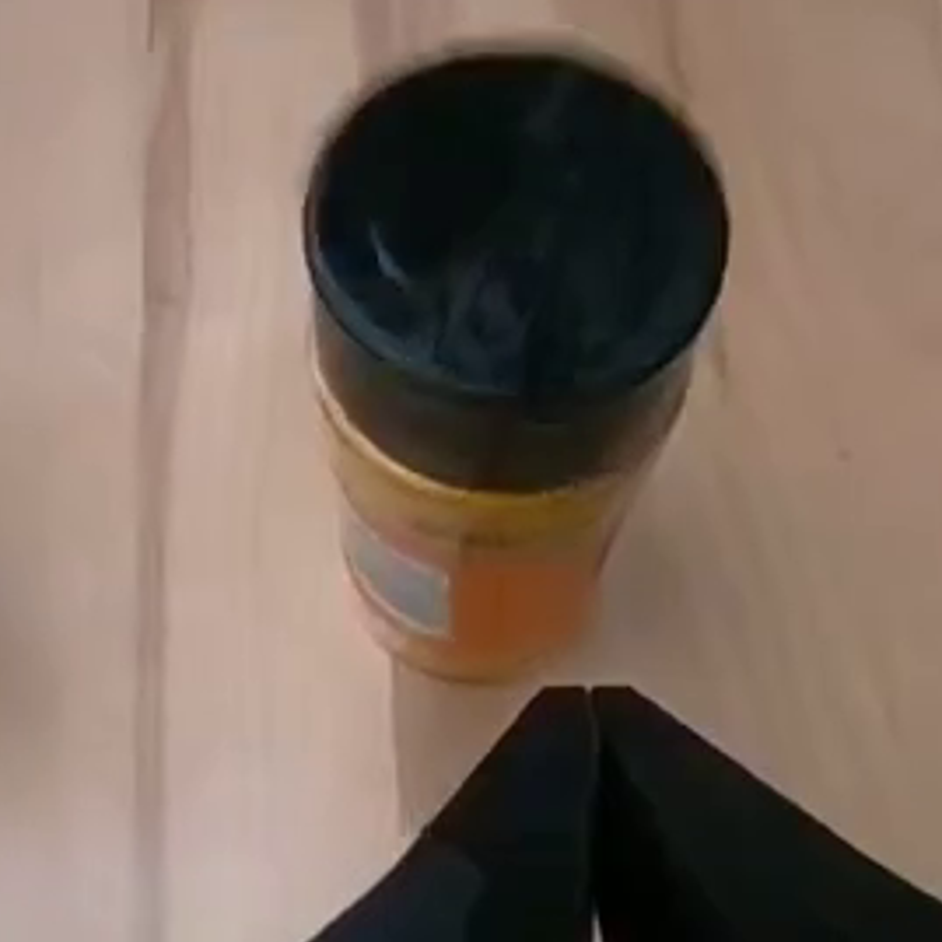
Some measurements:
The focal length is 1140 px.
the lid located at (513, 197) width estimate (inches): 1.7
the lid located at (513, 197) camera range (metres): 0.114
